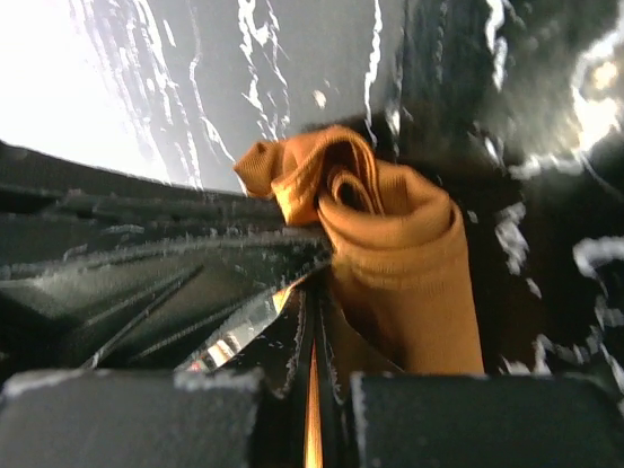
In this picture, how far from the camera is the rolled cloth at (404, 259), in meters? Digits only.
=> 0.089
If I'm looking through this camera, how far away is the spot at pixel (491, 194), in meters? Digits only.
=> 0.083
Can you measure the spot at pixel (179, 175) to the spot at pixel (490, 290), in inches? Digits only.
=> 8.3
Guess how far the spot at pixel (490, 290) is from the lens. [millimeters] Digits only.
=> 93
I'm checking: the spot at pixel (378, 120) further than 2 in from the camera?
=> yes
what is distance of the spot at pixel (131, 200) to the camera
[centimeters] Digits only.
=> 10.3
